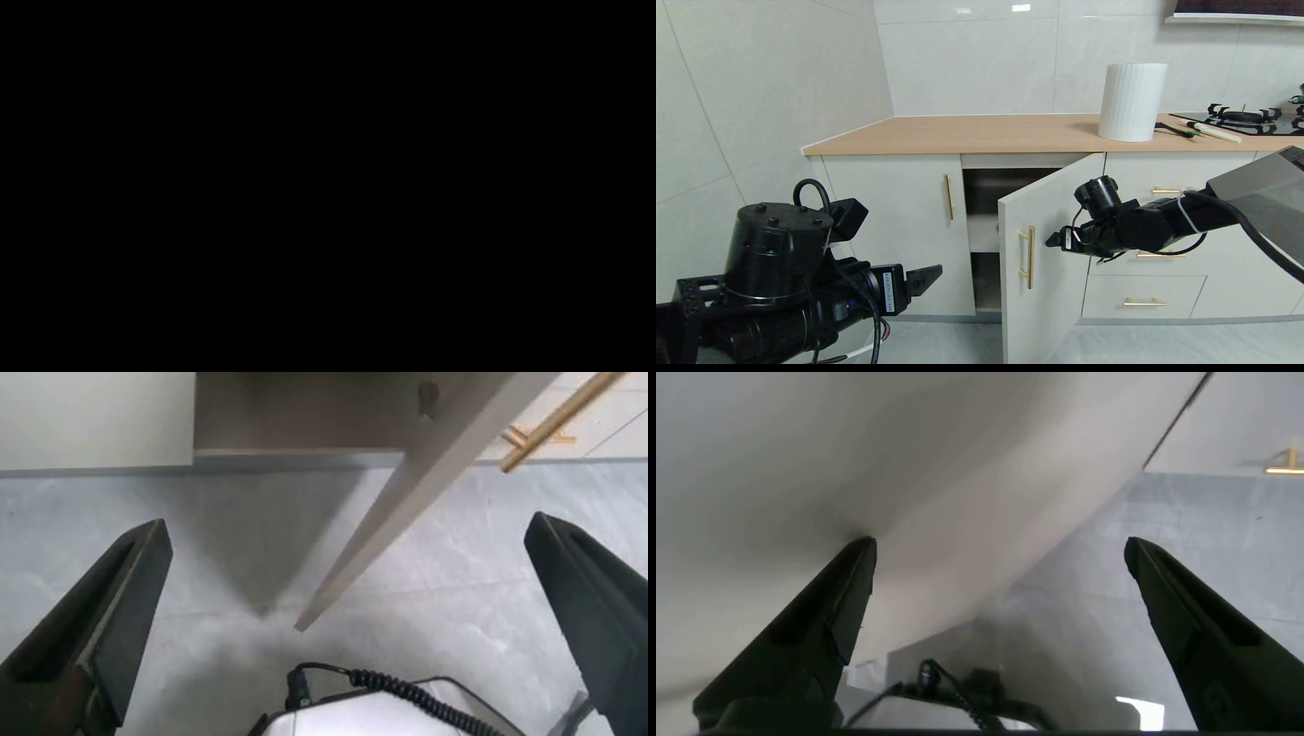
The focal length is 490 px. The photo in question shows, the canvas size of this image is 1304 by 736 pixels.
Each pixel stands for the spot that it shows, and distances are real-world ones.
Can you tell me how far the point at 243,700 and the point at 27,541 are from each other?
1.436 feet

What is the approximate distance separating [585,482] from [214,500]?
91.8cm

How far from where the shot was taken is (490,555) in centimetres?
102.4

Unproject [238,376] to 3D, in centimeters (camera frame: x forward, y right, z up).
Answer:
(79.9, -14.2, 29.9)

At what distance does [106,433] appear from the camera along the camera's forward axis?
667mm

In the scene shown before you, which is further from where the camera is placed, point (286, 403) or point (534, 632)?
point (534, 632)

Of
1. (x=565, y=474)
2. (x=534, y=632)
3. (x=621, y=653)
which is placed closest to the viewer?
(x=621, y=653)

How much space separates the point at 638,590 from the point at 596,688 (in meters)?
0.022

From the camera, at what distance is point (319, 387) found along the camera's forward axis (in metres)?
0.840

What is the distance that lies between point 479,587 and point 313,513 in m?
0.378

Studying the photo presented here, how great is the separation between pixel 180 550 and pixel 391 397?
0.470 m

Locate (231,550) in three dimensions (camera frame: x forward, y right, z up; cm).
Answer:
(85.4, -16.4, 0.6)

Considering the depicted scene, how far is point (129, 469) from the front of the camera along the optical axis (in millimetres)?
837

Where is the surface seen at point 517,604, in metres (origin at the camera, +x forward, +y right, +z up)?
(1.002, 0.405, -0.108)

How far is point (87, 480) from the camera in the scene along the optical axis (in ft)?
2.706

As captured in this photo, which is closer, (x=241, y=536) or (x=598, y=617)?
(x=598, y=617)

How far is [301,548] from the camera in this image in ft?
2.927

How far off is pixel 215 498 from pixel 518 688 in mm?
690

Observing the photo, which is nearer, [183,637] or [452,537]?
[183,637]

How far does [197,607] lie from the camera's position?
80.3 cm

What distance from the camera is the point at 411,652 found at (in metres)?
0.892

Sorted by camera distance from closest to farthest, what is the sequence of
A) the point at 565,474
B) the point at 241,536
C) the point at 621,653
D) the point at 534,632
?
1. the point at 621,653
2. the point at 241,536
3. the point at 534,632
4. the point at 565,474

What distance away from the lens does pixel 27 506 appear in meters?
0.779
